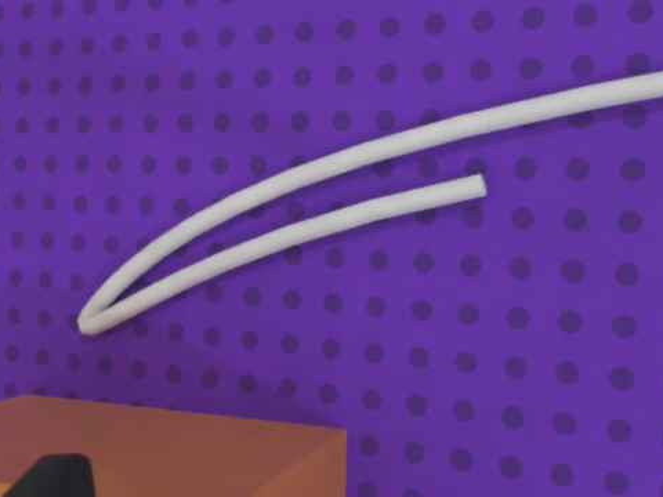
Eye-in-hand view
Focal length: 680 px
- what depth is the surface at (604, 468) at
(A) 0.049 metres
(B) 0.175 metres
(C) 0.092 metres
(D) 0.332 metres
- (B) 0.175 metres
- Looking at this photo, what's the depth of the surface at (93, 240)?
(A) 0.799 metres
(B) 0.130 metres
(C) 0.436 metres
(D) 0.238 metres
- (D) 0.238 metres
- Compared with the surface at (460, 327), is the surface at (276, 485) closer to the camera?
(A) No
(B) Yes
- (B) Yes
